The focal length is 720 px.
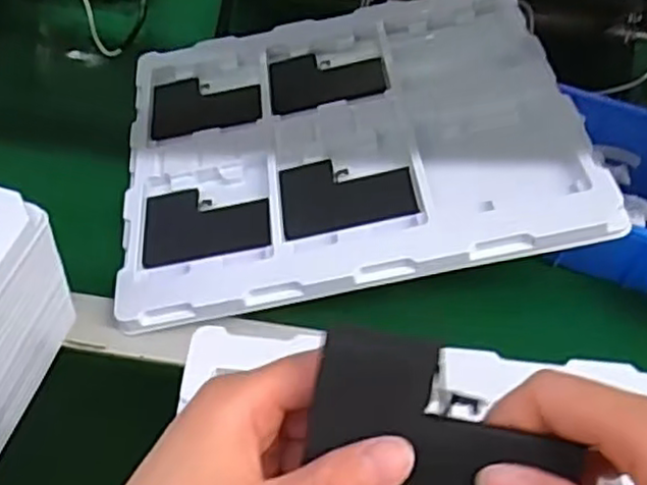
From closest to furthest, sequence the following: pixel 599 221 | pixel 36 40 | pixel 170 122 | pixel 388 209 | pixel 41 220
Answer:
pixel 41 220 → pixel 599 221 → pixel 388 209 → pixel 170 122 → pixel 36 40

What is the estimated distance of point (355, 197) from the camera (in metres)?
0.492

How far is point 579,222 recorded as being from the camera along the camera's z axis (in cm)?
43.1

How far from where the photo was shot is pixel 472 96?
524 mm

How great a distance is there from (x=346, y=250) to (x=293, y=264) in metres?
0.035

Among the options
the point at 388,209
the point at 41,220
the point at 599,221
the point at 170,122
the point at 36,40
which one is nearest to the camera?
the point at 41,220

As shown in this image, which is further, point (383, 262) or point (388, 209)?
point (388, 209)

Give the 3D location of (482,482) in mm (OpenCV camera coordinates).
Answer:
(51, 77, 235)

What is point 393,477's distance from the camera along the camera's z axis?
0.232 meters

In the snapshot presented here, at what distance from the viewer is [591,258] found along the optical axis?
521mm

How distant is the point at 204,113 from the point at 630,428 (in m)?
0.435

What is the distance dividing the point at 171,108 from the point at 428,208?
245 millimetres

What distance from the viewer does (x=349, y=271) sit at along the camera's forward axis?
0.440 m

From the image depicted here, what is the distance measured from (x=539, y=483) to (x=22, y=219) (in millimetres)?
281

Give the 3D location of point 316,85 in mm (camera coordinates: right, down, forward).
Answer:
(-6, -125, 570)

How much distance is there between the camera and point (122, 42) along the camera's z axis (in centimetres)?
64.5

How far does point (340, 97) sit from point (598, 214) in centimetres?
21.6

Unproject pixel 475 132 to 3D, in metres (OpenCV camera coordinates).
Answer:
(0.105, -0.076, 0.505)

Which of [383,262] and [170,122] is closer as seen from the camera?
[383,262]

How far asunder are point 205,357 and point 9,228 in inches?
4.80

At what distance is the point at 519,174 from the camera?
18.60 inches

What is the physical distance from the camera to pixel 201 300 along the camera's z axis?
17.69 inches

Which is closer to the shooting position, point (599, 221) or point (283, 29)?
point (599, 221)
